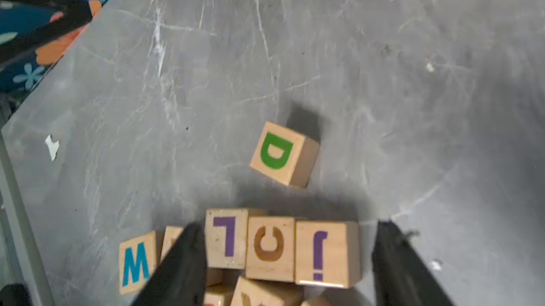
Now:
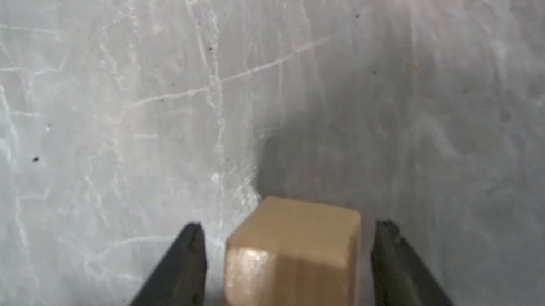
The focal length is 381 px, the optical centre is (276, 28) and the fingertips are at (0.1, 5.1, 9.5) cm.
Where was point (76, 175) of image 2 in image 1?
[206, 135]
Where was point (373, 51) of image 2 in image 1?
[344, 79]
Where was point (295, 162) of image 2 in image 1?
[308, 127]
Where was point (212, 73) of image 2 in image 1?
[275, 88]
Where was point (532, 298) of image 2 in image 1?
[400, 181]
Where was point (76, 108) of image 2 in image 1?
[210, 104]
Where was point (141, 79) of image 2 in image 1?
[243, 91]
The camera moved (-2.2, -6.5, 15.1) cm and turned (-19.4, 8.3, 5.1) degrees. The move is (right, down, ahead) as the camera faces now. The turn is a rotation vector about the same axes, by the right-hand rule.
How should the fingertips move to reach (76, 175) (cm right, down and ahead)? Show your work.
Same point in image 1: (206, 135)
Lens distortion: small
Corrected for the turn = (206, 135) rotated by (19.4, -8.3, -5.1) degrees = (155, 13)
Disparity in y = 13 - 175 = -162 px
Pixels from centre = 13 - 28 = -15 px
Depth = (focal length × move down - pixels from centre × move ahead) / disparity = (381 × (-6.5) - (-15) × 15.1) / (-162) = (-2476.5 - (-226.5)) / (-162) = -2250 / (-162) = 13.9 cm
Right of the camera ≈ -7.4 cm
Down from the camera ≈ 5.0 cm
From the fingertips = (right, down, depth) - fingertips = (-7.4, 5.0, 13.9) - (0.1, 5.1, 9.5) = (-7.5, -0.1, 4.4) cm
Between the fingers? no
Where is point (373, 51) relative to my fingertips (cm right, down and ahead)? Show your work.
Same point in image 1: (344, 79)
Lens distortion: small
Corrected for the turn = (344, 79) rotated by (19.4, -8.3, -5.1) degrees = (287, -55)
Disparity in y = -55 - 51 = -106 px
Pixels from centre = -55 - 28 = -83 px
Depth = (focal length × move down - pixels from centre × move ahead) / disparity = (381 × (-6.5) - (-83) × 15.1) / (-106) = (-2476.5 - (-1253.3)) / (-106) = -1223.2 / (-106) = 11.5 cm
Right of the camera = (x - centre x) × depth / focal length = (373 - 276) × 11.5 / 381 = 2.9 cm
Down from the camera = (y - centre y) × depth / focal length = (51 - 28) × 11.5 / 381 = 0.7 cm
From the fingertips = (right, down, depth) - fingertips = (2.9, 0.7, 11.5) - (0.1, 5.1, 9.5) = (2.8, -4.4, 2.0) cm
Between the fingers? no
